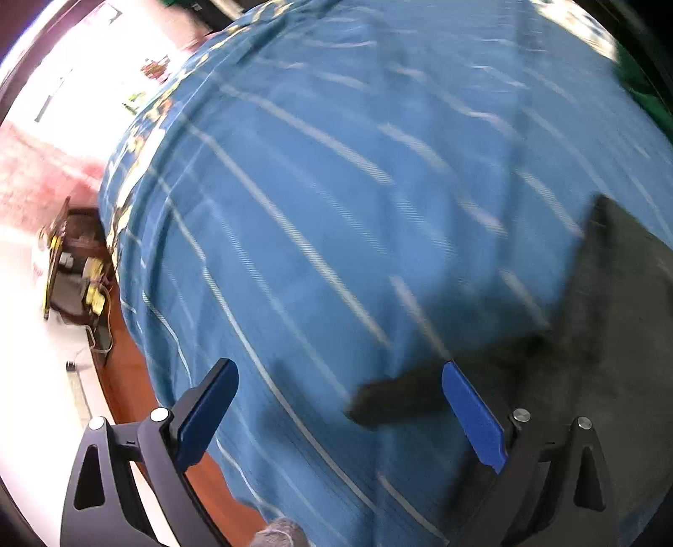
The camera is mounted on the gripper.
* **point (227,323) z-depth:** 7 in
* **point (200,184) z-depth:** 8 in
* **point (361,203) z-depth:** 6 in
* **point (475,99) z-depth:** 6 in
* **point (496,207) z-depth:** 5 in
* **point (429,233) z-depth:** 5 in
